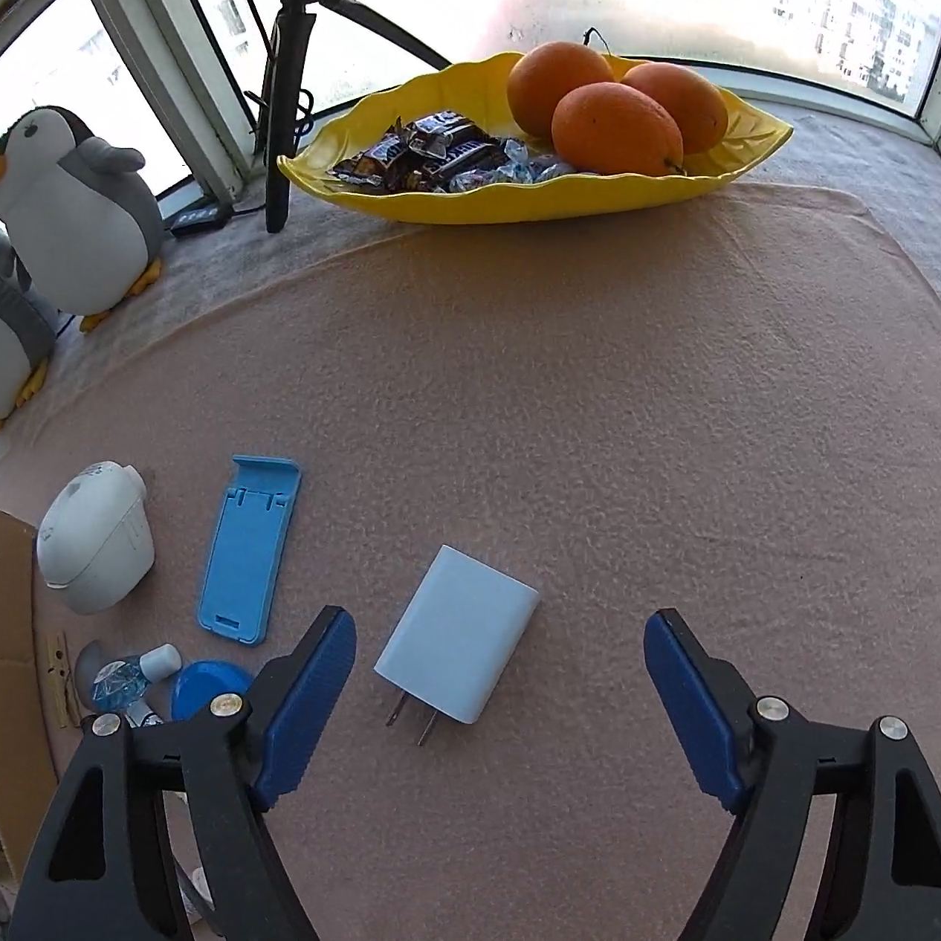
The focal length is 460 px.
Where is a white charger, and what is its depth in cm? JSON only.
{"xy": [452, 644], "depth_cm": 13.2}
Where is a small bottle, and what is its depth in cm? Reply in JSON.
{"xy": [134, 674], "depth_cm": 14.2}
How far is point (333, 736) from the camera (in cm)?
14.5
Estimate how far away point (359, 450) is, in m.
0.183
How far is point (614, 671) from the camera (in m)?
0.144
